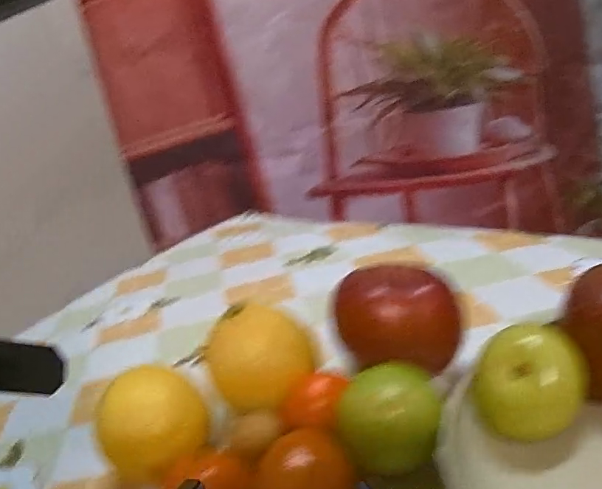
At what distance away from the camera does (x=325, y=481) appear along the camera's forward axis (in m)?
0.18

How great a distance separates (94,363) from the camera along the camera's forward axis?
379 mm

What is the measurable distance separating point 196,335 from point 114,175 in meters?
0.87

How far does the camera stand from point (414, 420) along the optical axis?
193 millimetres

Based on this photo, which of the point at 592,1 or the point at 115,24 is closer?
the point at 115,24

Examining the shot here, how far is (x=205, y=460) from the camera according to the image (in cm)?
20.0

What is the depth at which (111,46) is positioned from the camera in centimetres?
80.6

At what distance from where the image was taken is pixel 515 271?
1.263 feet

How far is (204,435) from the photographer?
0.743 feet

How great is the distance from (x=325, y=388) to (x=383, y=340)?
0.04 m

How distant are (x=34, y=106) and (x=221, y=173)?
54.9cm

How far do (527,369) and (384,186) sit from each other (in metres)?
0.75

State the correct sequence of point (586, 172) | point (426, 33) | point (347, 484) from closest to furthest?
point (347, 484) → point (426, 33) → point (586, 172)

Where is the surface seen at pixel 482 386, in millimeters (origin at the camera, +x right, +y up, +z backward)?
(73, -54, -206)

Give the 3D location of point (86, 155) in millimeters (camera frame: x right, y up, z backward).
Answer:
(-465, 211, -1146)

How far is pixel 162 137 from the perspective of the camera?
0.86 meters

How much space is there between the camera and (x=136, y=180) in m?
0.87

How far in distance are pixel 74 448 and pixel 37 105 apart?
3.407 ft

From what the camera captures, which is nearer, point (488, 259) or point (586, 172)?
point (488, 259)

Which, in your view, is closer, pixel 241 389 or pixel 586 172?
pixel 241 389

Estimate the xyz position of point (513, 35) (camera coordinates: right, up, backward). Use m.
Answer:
(0.368, 0.383, -0.873)

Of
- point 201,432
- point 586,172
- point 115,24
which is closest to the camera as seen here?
point 201,432

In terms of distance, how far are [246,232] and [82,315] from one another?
21.2 centimetres
